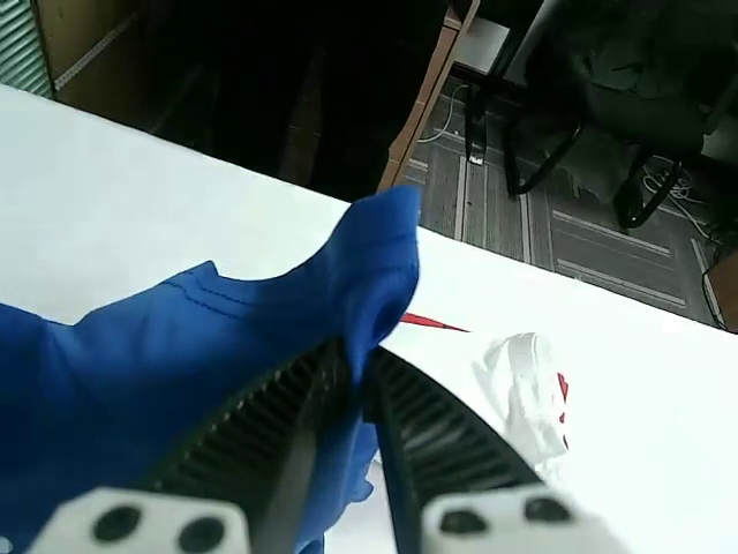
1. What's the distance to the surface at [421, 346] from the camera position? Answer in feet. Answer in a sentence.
I'd estimate 1.4 feet.
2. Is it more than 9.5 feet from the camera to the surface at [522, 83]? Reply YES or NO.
NO
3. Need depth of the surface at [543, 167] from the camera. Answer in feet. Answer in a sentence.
It's about 5.5 feet away.
